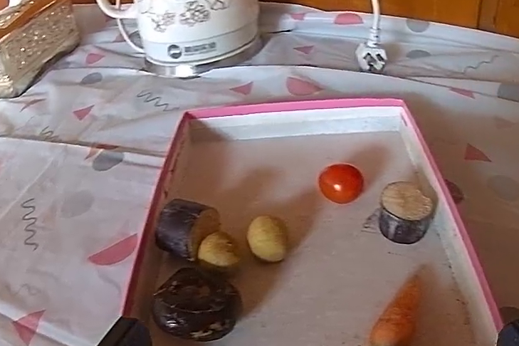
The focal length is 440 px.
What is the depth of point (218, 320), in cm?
20.7
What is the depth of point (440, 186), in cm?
27.9
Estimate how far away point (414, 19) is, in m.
0.529
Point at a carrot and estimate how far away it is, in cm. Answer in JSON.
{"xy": [396, 315], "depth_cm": 21.5}
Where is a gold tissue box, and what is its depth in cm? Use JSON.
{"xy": [16, 45], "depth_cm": 45.7}
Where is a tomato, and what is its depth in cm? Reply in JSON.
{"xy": [339, 184], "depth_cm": 29.4}
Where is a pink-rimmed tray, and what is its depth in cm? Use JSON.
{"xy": [459, 226], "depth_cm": 25.2}
